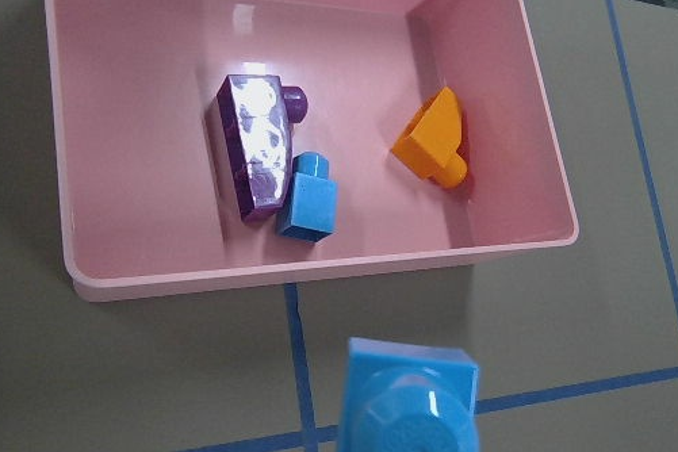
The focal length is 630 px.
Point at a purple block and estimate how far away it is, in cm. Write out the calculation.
Pixel: (257, 108)
Edges: (261, 76), (261, 218)
Span in the image = 218 − 76 = 142 px
Physical span ≈ 9.8 cm
Depth = focal length × physical span ÷ span in the image = 630 × 9.8 ÷ 142 = 43.5 cm
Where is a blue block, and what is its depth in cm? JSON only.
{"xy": [408, 439], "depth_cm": 14.0}
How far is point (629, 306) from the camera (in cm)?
57.9
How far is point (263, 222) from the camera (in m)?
0.439
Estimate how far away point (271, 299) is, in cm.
43.0
